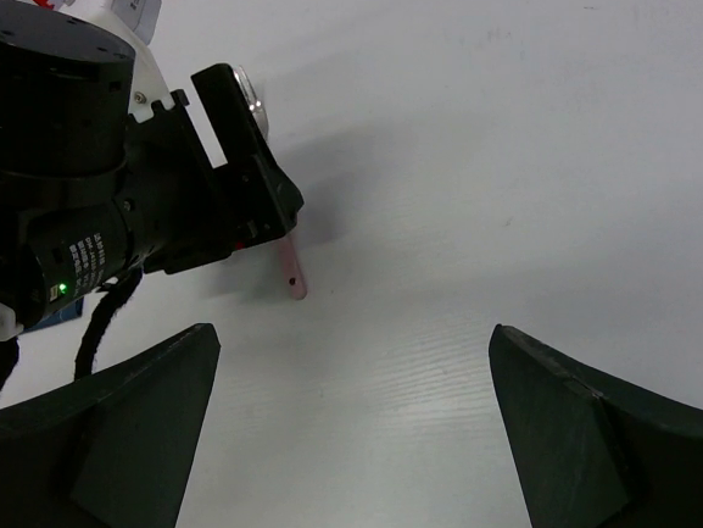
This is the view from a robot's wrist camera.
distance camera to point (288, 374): 32 centimeters
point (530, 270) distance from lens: 28 centimeters
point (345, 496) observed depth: 28 centimeters
